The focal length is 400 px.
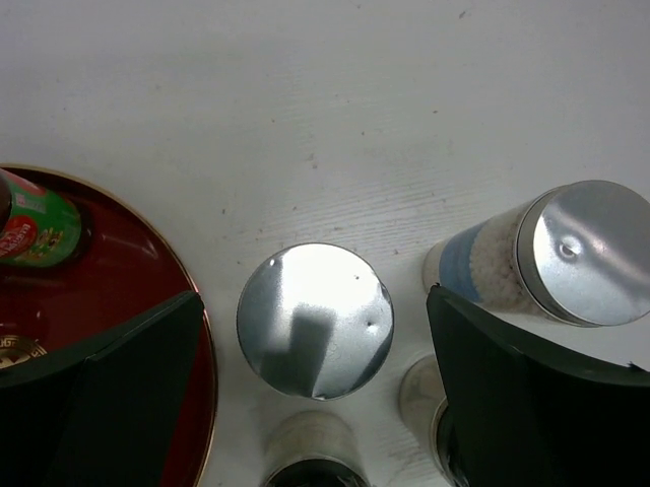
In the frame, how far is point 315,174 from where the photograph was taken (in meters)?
0.31

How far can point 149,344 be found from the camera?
105 millimetres

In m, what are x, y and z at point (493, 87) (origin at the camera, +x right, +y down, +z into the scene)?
(0.136, -0.130, 0.324)

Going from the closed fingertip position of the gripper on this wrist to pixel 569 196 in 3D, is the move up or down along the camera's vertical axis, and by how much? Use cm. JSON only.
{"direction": "up", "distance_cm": 4.0}

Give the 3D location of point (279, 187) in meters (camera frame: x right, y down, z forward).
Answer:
(-0.036, -0.045, 0.303)

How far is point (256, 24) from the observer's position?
1.048 feet

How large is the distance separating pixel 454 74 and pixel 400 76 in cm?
4.5

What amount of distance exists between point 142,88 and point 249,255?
0.15 meters

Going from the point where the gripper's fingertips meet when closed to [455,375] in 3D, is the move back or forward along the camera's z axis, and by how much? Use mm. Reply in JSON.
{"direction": "back", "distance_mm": 32}

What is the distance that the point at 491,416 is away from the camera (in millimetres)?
92

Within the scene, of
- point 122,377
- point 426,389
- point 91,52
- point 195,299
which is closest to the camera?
point 122,377

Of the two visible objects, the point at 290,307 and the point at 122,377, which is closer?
the point at 122,377

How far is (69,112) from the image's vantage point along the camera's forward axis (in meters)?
0.30

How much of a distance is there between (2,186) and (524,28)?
389 mm

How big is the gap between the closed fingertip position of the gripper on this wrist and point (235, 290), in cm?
15.5

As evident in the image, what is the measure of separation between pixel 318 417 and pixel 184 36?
1.009 ft

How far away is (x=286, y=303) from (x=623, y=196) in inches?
5.53

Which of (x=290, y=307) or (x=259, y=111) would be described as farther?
(x=259, y=111)

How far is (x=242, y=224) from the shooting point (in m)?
0.30

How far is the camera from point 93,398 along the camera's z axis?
8.0 centimetres

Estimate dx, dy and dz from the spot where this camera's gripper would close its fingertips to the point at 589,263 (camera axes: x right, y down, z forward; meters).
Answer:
(0.108, -0.013, 0.006)

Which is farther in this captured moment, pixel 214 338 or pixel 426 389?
pixel 214 338

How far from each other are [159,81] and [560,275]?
304 millimetres

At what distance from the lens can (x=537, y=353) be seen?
8.3 cm

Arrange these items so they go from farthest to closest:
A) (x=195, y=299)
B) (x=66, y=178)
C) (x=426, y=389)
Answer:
(x=66, y=178) → (x=426, y=389) → (x=195, y=299)

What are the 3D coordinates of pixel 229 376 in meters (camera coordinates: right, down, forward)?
(-0.069, 0.092, 0.283)

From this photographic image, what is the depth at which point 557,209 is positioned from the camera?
158 millimetres
